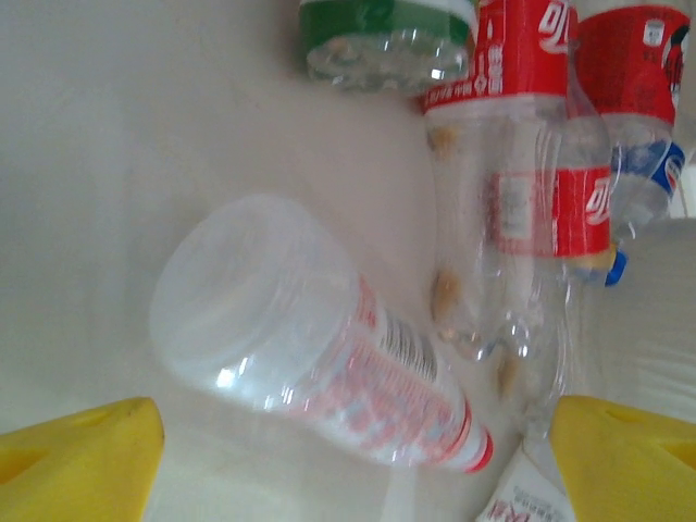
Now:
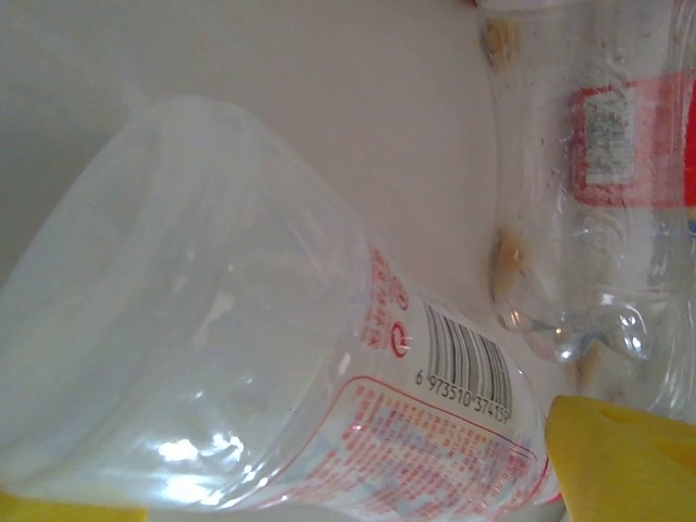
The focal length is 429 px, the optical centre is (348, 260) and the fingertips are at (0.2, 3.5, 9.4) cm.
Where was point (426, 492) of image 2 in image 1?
[387, 415]
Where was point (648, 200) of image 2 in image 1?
[532, 251]
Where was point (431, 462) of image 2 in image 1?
[388, 395]
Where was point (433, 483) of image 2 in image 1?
[390, 410]
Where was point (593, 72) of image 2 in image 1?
[503, 163]
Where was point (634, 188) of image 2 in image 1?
[526, 242]
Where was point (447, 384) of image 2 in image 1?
[396, 352]
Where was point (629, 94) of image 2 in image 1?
[524, 179]
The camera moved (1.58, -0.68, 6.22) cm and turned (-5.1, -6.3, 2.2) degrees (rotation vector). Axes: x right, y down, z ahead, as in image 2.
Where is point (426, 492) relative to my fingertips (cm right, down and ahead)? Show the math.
Same point in image 1: (387, 415)
Lens distortion: small
With the camera's turn undone = (387, 415) rotated by (5.1, 6.3, -2.2) degrees = (439, 373)
Shift in y = 373 − 492 = -119 px
Pixels from centre = 373 − 260 = 113 px
Depth = (focal length × move down − pixels from centre × move ahead) ÷ shift = (429 × (-0.68) − 113 × 6.22) ÷ (-119) = (-291.72 − 702.86) ÷ (-119) = -994.58 ÷ (-119) = 8.4 cm
Right of the camera = (x − centre x) × depth ÷ focal length = (426 − 348) × 8.4 ÷ 429 = 1.5 cm
Down from the camera = (y − centre y) × depth ÷ focal length = (492 − 260) × 8.4 ÷ 429 = 4.5 cm
From the fingertips = (right, down, depth) − fingertips = (1.5, 4.5, 8.4) − (0.2, 3.5, 9.4) = (1.3, 1.0, -1.0) cm
Between the fingers? yes
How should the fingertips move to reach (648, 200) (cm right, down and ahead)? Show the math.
Same point in image 1: (532, 251)
Lens distortion: small
With the camera's turn undone = (532, 251) rotated by (5.1, 6.3, -2.2) degrees = (591, 203)
Shift in x = 591 − 648 = -57 px
Pixels from centre = 591 − 348 = 243 px
Depth = (focal length × move right − pixels from centre × move ahead) ÷ shift = (429 × 1.58 − 243 × 6.22) ÷ (-57) = (677.82 − 1511.46) ÷ (-57) = -833.64 ÷ (-57) = 14.6 cm
Right of the camera ≈ 10.4 cm
Down from the camera ≈ -2.1 cm
From the fingertips = (right, down, depth) − fingertips = (10.4, -2.1, 14.6) − (0.2, 3.5, 9.4) = (10.2, -5.6, 5.2) cm
Between the fingers? no
